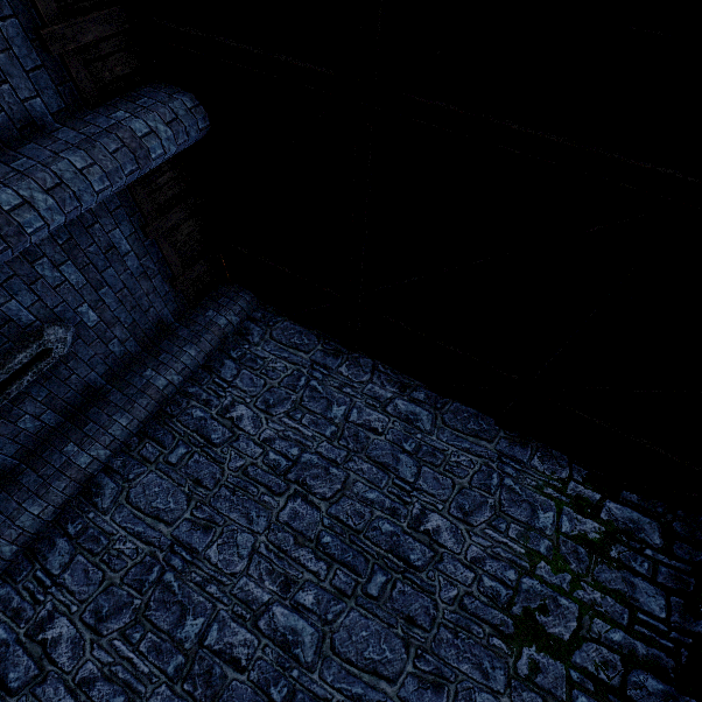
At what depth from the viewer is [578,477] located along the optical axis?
5.82 metres

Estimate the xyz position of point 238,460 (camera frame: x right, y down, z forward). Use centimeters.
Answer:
(-176, 171, 582)

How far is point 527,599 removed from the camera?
4.91 m

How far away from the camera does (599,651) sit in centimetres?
463

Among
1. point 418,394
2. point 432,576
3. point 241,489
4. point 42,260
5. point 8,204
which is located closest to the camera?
point 8,204

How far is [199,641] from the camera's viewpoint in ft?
15.0

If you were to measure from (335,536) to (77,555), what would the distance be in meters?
3.50

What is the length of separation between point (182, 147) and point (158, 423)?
13.6 feet

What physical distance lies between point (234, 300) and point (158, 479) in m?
3.38

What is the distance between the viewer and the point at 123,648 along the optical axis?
14.8ft

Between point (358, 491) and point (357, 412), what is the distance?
1.29 m

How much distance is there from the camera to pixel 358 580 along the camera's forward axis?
4.98m

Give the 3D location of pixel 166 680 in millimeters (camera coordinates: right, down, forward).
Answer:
(-2181, 3889, 4375)

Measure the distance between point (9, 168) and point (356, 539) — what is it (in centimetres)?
572

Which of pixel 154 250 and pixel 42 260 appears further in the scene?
pixel 154 250

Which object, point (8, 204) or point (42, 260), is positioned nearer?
point (8, 204)

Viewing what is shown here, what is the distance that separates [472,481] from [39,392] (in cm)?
637

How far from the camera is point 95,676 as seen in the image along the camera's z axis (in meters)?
4.38

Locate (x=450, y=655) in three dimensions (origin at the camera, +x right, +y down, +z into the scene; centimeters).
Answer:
(123, 377, 457)

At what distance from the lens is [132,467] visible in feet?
18.8

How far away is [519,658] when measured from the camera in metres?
4.57

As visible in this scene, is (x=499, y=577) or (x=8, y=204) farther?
(x=499, y=577)

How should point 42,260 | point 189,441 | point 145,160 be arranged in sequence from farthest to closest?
point 189,441
point 42,260
point 145,160
